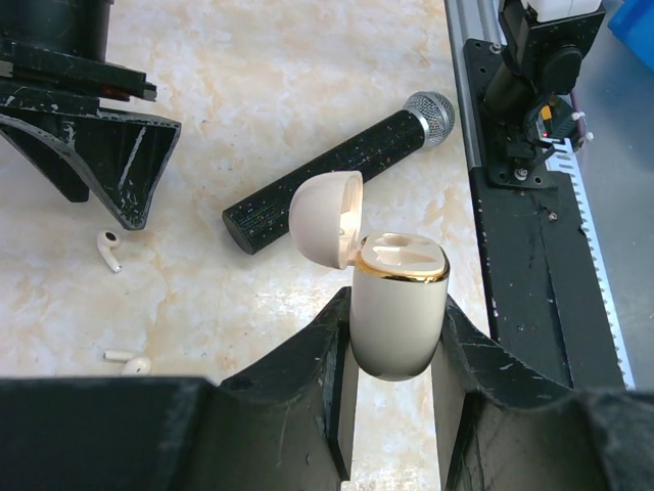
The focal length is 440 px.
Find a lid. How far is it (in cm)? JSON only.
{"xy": [327, 198], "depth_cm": 11.9}
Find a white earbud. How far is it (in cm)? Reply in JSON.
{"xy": [107, 239], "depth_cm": 31.5}
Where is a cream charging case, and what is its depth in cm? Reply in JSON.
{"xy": [400, 263], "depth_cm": 9.8}
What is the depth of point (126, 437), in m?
0.031
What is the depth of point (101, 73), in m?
0.238
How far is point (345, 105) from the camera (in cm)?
43.2
